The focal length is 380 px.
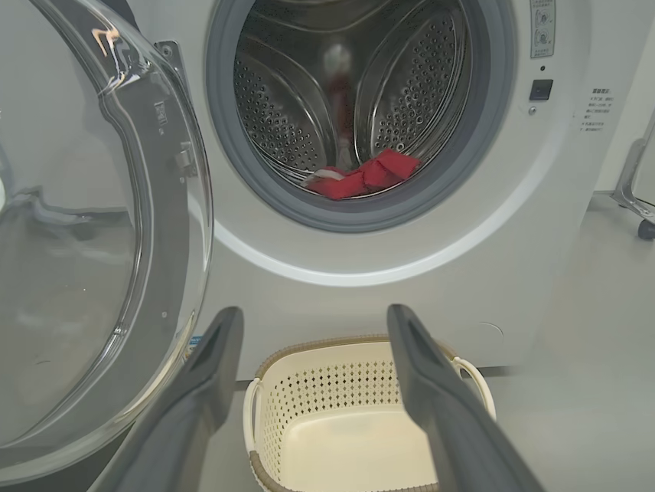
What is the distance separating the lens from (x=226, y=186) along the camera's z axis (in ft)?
1.44

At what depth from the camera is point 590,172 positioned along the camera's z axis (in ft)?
1.39

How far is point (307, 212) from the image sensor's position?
46.2 cm

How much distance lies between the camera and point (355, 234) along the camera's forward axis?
482 mm

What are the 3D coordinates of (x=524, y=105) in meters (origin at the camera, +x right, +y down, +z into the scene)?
(0.203, -0.145, 0.400)

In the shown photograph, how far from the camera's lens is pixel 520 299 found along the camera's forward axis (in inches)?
20.88

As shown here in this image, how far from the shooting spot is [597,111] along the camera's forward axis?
39.0cm

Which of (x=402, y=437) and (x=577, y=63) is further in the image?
(x=402, y=437)

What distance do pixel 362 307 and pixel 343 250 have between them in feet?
0.31

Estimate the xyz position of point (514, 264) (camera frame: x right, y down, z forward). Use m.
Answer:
(0.243, 0.025, 0.494)

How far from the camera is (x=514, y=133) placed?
16.33 inches

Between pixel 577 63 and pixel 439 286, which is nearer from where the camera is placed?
pixel 577 63

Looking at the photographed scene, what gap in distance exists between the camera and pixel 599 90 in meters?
0.38

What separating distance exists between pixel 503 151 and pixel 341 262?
0.23m

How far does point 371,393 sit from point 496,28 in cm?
48.6

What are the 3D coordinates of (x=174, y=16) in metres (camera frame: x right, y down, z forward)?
(-0.139, -0.209, 0.341)

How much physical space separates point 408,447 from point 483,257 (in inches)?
11.05

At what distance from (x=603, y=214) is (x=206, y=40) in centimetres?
121.9

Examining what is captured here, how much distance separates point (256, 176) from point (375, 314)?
0.843 feet

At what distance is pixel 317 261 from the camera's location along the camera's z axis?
0.49 metres
